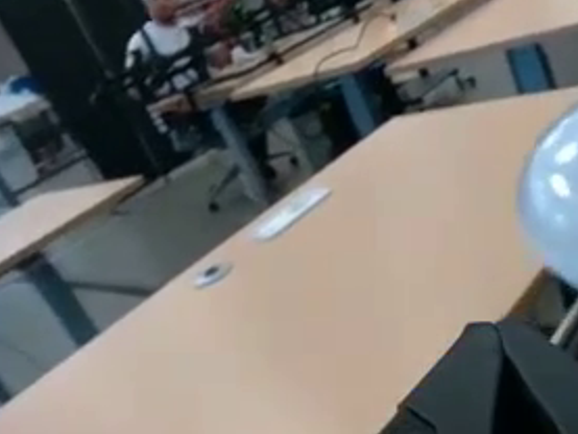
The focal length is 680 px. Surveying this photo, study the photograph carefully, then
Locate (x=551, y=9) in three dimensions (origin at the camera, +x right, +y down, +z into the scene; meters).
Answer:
(0.789, -0.632, 1.940)

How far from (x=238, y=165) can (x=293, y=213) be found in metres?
2.316

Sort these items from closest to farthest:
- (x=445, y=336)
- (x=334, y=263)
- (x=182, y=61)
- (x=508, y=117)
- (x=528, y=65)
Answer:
(x=445, y=336) < (x=334, y=263) < (x=508, y=117) < (x=528, y=65) < (x=182, y=61)

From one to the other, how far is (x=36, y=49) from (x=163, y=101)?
705mm

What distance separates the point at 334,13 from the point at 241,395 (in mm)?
3213

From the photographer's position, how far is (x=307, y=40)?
3.281 meters

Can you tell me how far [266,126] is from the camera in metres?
3.473

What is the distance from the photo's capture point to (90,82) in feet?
12.636

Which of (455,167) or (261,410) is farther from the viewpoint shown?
(455,167)

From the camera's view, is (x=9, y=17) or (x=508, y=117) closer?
(x=508, y=117)

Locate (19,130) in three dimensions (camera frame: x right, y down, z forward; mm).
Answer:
(-1568, -516, 4516)

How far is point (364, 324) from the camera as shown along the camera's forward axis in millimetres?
787

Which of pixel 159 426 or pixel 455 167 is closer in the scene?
pixel 159 426

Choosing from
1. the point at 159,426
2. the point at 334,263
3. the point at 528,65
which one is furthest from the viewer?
the point at 528,65

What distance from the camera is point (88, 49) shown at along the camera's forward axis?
3.843 metres

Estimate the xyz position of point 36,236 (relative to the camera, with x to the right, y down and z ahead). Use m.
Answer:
(-0.701, 0.059, 2.135)

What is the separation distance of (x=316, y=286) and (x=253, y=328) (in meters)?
0.100

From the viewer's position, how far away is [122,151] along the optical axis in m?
3.905

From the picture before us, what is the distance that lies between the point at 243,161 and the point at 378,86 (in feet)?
3.513

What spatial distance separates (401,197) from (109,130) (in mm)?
3031

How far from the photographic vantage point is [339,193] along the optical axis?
4.127 feet

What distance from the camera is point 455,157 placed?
1.136 m

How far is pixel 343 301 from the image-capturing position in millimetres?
860
